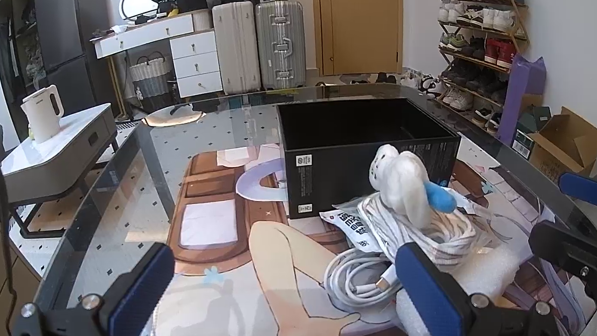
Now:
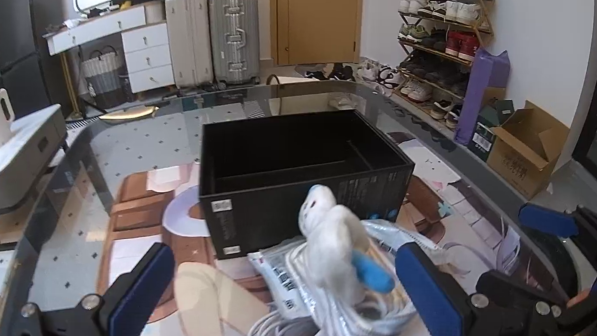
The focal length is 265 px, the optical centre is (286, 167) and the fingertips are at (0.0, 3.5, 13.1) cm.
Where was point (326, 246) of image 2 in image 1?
[403, 168]
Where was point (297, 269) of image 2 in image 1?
[370, 214]
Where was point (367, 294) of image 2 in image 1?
[432, 220]
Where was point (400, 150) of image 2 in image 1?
[448, 127]
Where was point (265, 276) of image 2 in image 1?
[337, 227]
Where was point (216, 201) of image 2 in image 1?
[299, 156]
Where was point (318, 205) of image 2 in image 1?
[387, 156]
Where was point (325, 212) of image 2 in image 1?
[394, 157]
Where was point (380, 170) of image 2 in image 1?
[433, 139]
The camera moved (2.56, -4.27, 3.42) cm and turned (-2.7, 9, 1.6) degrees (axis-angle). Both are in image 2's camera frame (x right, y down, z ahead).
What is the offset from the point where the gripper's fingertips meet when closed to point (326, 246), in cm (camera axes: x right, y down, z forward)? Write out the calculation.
Match in image 1: (403, 168)
Lens distortion: small
With the camera's turn undone = (403, 168) rotated by (2.7, -9, -1.6) degrees = (356, 153)
Shift in y = 153 - 246 = -93 px
Pixels from centre = 153 - 167 = -14 px
Depth = (focal length * move down - pixels from centre * move ahead) / shift = (265 * (-4.27) - (-14) * 3.42) / (-93) = (-1131.55 - (-47.88)) / (-93) = -1083.67 / (-93) = 11.7 cm
Right of the camera ~ 1.8 cm
Down from the camera ~ 3.6 cm
Offset = (right, down, depth) - fingertips = (1.8, 3.6, 11.7) - (0.0, 3.5, 13.1) = (1.8, 0.1, -1.4) cm
Between the fingers? yes
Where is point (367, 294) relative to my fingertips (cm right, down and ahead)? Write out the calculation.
Match in image 1: (432, 220)
Lens distortion: too large to triangulate
Depth ~ 12.8 cm
Right of the camera ~ 4.4 cm
Down from the camera ~ 6.9 cm
Offset = (right, down, depth) - fingertips = (4.4, 6.9, 12.8) - (0.0, 3.5, 13.1) = (4.4, 3.4, -0.3) cm
Between the fingers? no
